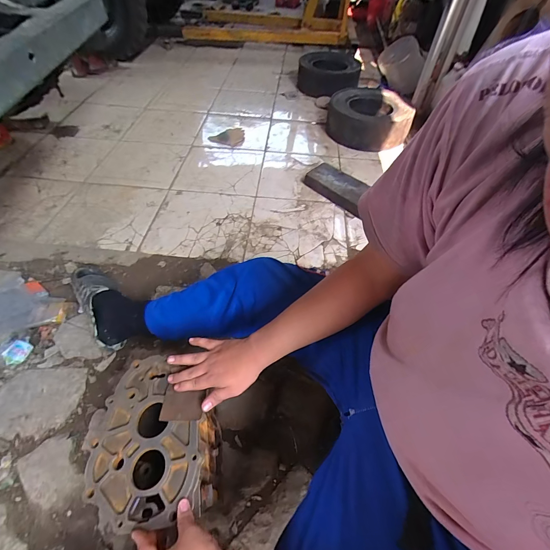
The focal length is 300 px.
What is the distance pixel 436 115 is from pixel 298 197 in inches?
44.05

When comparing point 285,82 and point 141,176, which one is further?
point 285,82

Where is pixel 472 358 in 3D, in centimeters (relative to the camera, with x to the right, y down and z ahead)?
(17.8, 7.5, 26.5)

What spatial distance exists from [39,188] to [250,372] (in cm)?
133.9

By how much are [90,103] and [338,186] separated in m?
1.457

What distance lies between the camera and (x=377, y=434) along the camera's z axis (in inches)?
16.62

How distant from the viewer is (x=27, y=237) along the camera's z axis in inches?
43.32

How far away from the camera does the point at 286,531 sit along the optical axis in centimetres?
43.7

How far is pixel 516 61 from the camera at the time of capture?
0.726ft

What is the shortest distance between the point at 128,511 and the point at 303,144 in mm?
1738

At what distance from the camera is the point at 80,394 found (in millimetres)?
789

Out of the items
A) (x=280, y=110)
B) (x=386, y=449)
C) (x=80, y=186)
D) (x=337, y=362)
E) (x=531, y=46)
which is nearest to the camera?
(x=531, y=46)

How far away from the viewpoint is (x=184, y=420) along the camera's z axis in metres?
0.534

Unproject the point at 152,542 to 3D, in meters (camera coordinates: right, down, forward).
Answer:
(-0.172, 0.376, 0.416)

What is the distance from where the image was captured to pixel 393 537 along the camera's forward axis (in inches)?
13.39

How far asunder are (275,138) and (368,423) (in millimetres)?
1652

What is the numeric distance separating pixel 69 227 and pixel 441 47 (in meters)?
1.991

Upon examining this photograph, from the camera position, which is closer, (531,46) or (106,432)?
(531,46)

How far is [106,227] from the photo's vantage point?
116.2 cm

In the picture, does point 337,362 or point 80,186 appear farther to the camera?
point 80,186

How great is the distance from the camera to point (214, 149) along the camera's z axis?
5.230 feet

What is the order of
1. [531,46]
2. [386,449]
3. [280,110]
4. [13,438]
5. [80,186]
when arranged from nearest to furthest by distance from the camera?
[531,46] < [386,449] < [13,438] < [80,186] < [280,110]

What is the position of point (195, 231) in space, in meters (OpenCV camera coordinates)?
(-0.323, -0.174, 1.199)
